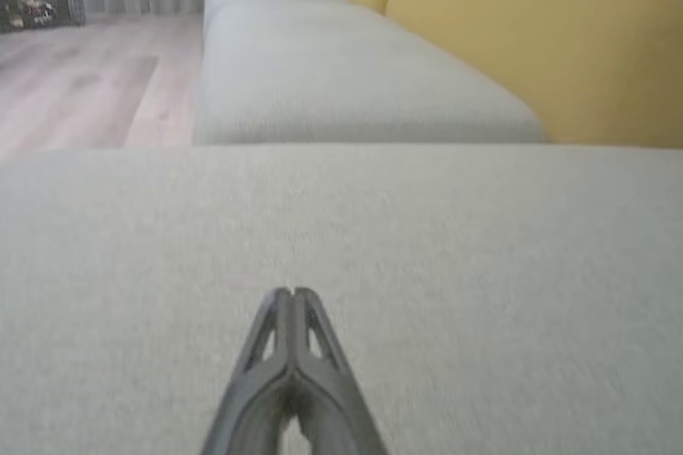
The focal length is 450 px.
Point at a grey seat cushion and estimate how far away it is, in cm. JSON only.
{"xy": [320, 73], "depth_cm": 74.0}
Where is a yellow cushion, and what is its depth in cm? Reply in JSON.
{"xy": [636, 18], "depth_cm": 59.4}
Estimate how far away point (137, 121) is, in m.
1.509
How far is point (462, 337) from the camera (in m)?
0.253
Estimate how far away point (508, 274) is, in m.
0.294
